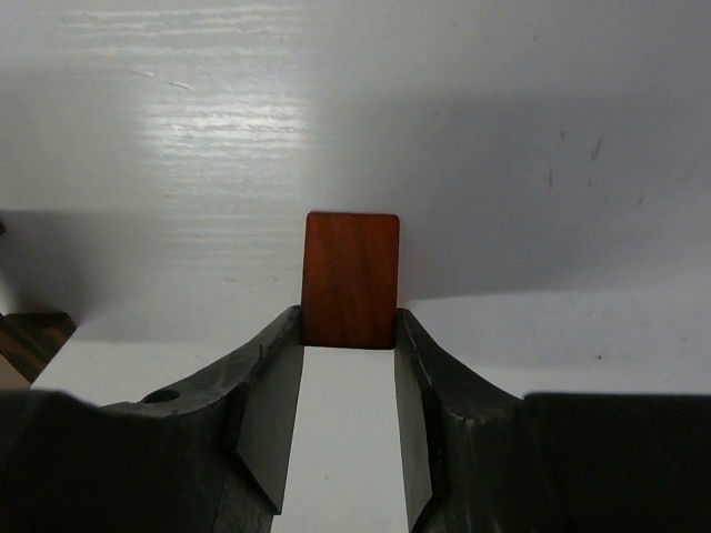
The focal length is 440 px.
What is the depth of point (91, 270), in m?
0.161
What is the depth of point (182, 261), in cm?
15.5
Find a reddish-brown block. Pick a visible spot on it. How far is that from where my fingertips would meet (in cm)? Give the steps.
Where the fingertips would meet: at (348, 318), depth: about 14.9 cm
Reddish-brown block: at (351, 250), depth: about 14.0 cm
Forward = object depth - fingertip depth = 14.0 - 14.9 = -0.9 cm
Right of the fingertips: about 0.1 cm
Down from the fingertips: about -2.3 cm
Distance = sqrt(forward^2 + right^2 + down^2) = sqrt((-0.9)^2 + 0.1^2 + (-2.3)^2) = 2.5 cm
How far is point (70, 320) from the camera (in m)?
0.179
